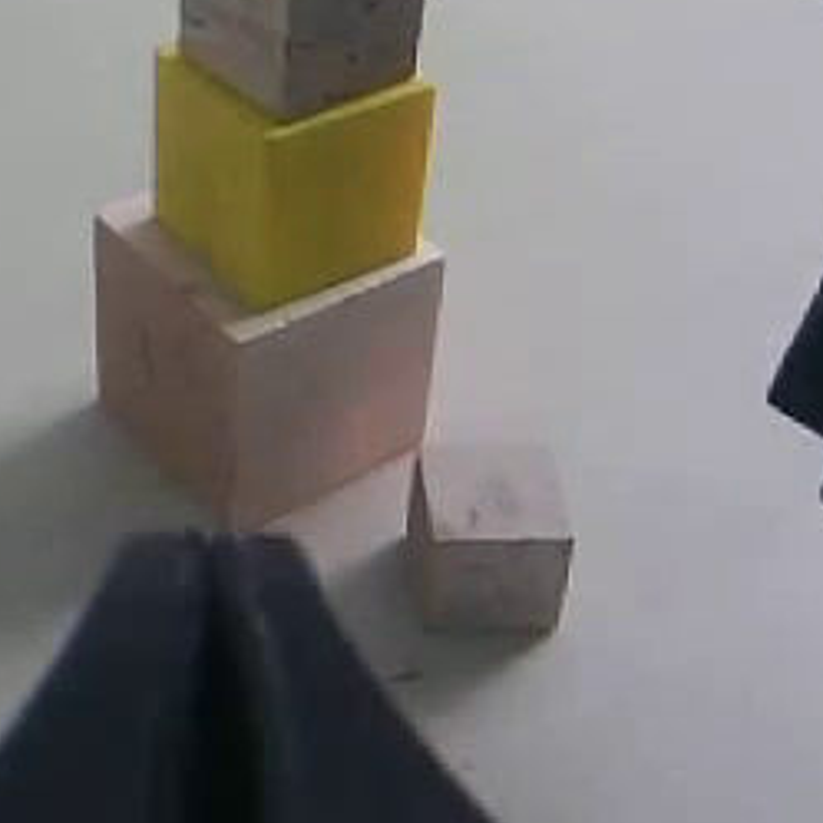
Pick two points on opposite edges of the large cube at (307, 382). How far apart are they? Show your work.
Actual size ≈ 10.9 cm
Endpoints: (98, 346), (423, 403)
Size in the image = √((423 − 98)² + (403 − 346)²) = 330 px
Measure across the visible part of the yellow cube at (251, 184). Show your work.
Actual size ≈ 8.0 cm
Endpoints: (157, 173), (420, 204)
Size in the image = √((420 − 157)² + (204 − 173)²) = 265 px
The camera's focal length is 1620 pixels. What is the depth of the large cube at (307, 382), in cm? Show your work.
Distance from the camera = focal length × actual size ÷ size in the image = 1620 × 10.9 ÷ 330 = 53.5 cm
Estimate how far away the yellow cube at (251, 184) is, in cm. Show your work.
Distance from the camera = focal length × actual size ÷ size in the image = 1620 × 8.0 ÷ 265 = 48.9 cm
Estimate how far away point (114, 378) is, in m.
0.544
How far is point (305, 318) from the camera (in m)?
0.475
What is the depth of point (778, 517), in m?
0.519
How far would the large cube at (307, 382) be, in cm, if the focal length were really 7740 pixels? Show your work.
Distance from the camera = focal length × actual size ÷ size in the image = 7740 × 10.9 ÷ 330 = 255.7 cm
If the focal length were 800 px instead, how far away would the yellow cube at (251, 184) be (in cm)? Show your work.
Distance from the camera = focal length × actual size ÷ size in the image = 800 × 8.0 ÷ 265 = 24.2 cm
